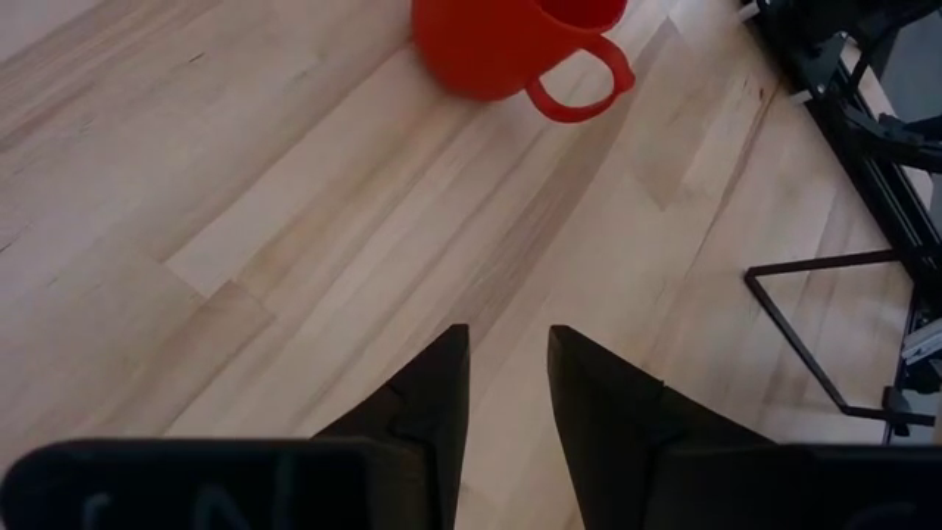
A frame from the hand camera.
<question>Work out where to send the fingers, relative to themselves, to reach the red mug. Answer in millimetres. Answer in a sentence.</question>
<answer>The fingertips will meet the red mug after a gripper-frame move of 2 millimeters to the left, 81 millimeters up and 163 millimeters forward.</answer>
